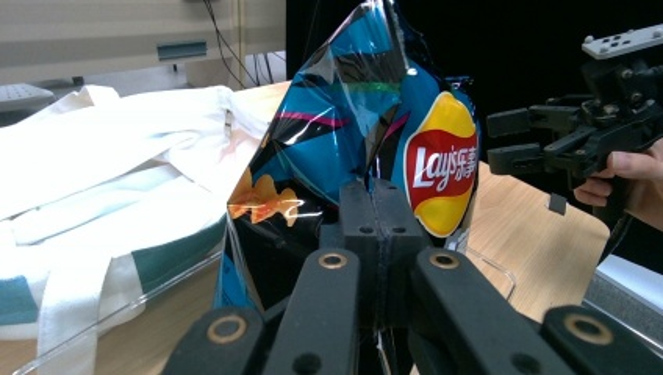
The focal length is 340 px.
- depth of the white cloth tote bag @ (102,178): 33 cm
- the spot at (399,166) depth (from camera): 12 cm
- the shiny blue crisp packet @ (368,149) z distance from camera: 12 cm
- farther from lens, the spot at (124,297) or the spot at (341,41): the spot at (124,297)
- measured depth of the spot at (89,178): 32 cm
